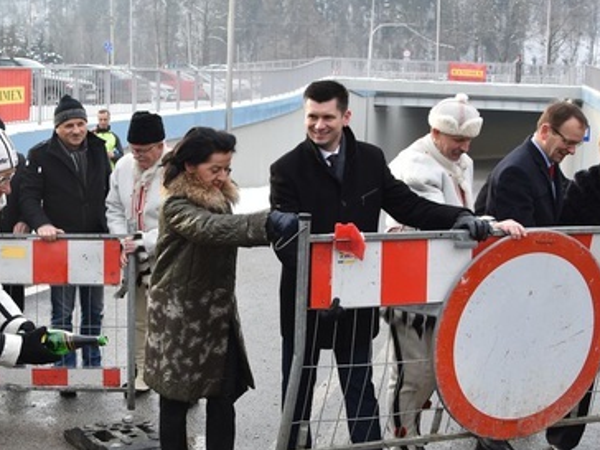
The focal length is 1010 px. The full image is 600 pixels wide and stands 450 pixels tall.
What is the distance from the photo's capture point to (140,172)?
7.02m

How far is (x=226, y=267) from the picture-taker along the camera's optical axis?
16.4 feet

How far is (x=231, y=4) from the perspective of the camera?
31697mm

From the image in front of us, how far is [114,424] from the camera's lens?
615 cm

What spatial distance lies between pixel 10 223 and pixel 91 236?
1.06 metres

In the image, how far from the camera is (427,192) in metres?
5.64

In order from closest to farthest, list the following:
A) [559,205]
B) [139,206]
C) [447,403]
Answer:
[447,403] < [559,205] < [139,206]

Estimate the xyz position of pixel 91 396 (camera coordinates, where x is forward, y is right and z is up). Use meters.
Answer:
(7.03, -1.47, -1.21)

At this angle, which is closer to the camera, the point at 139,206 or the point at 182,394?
the point at 182,394

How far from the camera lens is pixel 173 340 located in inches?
195

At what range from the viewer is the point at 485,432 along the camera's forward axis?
510 cm

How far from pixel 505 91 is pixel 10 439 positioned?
53933 mm

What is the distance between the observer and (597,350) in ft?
17.5

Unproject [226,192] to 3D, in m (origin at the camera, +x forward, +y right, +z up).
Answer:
(4.91, -0.36, 0.16)

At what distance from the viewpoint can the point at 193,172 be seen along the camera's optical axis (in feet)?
15.8

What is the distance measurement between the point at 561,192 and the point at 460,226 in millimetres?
1246

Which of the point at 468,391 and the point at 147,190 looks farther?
the point at 147,190

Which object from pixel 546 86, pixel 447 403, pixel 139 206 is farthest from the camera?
pixel 546 86

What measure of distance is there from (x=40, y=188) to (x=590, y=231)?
379 cm

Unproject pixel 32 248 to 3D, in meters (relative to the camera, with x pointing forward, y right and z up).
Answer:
(6.48, -1.75, -0.15)

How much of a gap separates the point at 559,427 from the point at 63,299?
3.49 metres

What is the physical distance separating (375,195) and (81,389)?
8.50 ft
